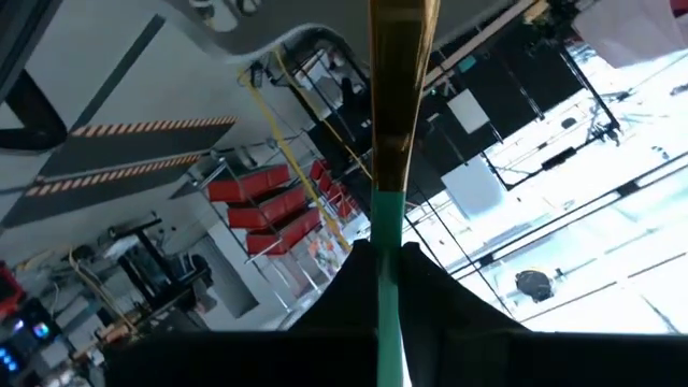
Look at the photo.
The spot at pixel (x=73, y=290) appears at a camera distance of 3311 millimeters.
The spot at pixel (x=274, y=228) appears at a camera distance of 3201 millimeters.
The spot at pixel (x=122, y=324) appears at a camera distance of 3276 millimeters.
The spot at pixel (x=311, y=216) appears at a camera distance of 3707 millimeters.
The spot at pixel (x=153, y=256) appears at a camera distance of 3351 millimeters.
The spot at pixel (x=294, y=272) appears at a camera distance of 3416 millimeters.
